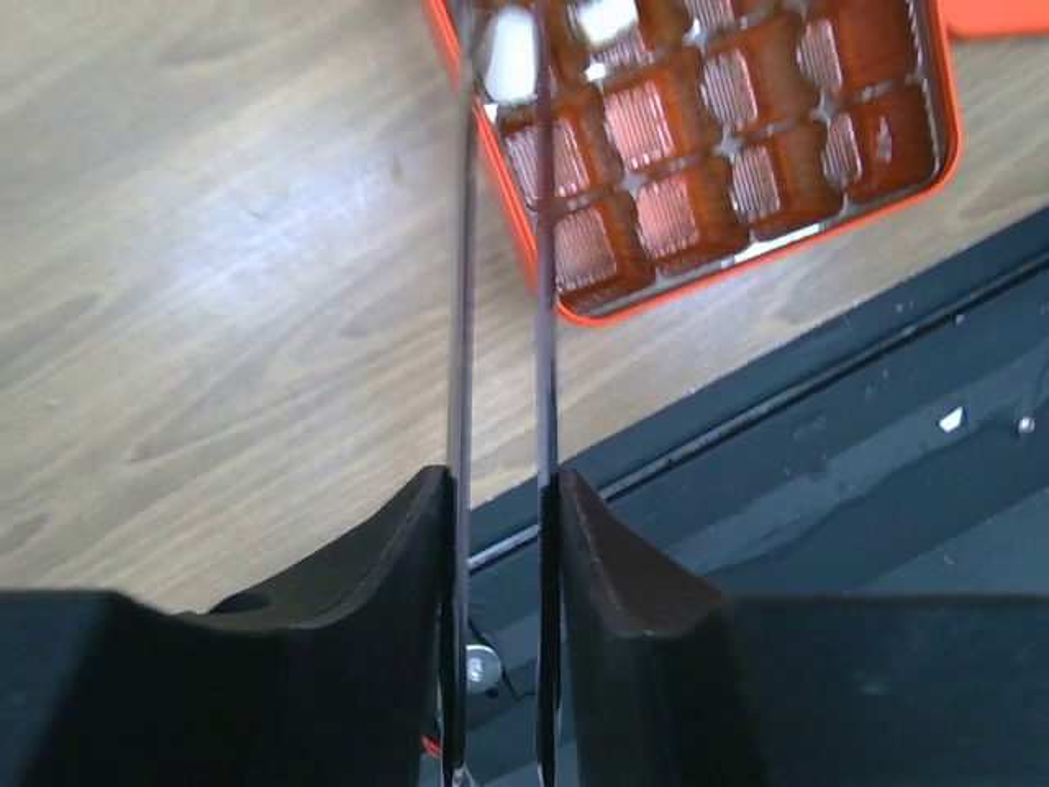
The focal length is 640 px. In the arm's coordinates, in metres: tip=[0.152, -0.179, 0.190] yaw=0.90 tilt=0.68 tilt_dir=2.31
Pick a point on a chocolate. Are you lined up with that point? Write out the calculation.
Chocolate: pixel (510, 54)
Spot straight below the gripper: (474, 367)
Error right in the picture ≈ 0.018 m
Error up in the picture ≈ 0.135 m
Picture right, in the arm's axes = (cos(yaw), sin(yaw)) = (cos(0.90), sin(0.90)) = (0.622, 0.783)
Picture up, in the arm's axes = (-sin(yaw), cos(yaw)) = (-0.783, 0.622)
Move = error right × picture right + error up × picture up = 0.018 × (0.622, 0.783) + 0.135 × (-0.783, 0.622) = (-0.095, 0.098) m
Target = tip + move = (0.152, -0.179) + (-0.095, 0.098) = (0.057, -0.081) m
Length of the move = √((-0.095)² + 0.098²) = 0.136 m
Lined up (within 0.02 m)? 0.136 ≥ 0.02, so no
